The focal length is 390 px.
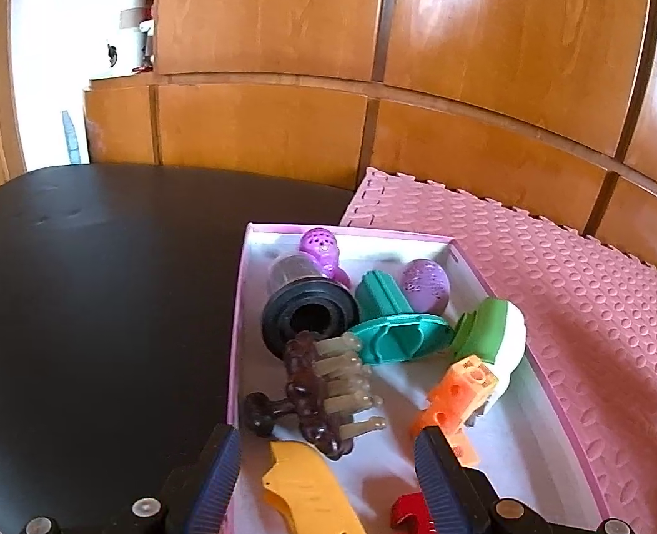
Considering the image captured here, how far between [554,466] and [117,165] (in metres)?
0.801

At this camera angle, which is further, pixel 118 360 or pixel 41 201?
pixel 41 201

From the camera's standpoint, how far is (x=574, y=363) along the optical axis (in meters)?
0.276

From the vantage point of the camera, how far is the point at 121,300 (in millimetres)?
321

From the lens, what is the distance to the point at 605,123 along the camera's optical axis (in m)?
0.435

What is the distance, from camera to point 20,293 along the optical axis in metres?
0.323

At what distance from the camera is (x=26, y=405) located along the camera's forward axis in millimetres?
214

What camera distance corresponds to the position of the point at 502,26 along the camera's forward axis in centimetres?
41.7

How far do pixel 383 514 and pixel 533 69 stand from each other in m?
0.559

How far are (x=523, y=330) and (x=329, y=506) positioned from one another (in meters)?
0.162

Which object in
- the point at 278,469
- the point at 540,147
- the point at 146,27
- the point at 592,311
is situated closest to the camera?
the point at 278,469

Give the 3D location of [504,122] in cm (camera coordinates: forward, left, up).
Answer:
(49.3, -25.3, 22.0)

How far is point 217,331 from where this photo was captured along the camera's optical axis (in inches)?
11.55

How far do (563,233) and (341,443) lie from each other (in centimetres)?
51.2

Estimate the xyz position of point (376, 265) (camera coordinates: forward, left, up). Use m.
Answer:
(0.338, -0.042, 0.001)

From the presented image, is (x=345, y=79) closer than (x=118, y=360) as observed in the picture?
No

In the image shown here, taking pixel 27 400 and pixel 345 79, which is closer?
pixel 27 400

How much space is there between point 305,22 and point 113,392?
1.744 feet

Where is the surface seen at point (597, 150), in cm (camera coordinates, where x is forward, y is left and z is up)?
(46.0, -40.0, 19.6)

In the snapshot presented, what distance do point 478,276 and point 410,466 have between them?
0.175 meters

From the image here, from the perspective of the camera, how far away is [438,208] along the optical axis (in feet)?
1.584

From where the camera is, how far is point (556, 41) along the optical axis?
402mm

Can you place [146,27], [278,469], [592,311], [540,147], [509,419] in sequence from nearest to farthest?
[278,469]
[509,419]
[592,311]
[540,147]
[146,27]
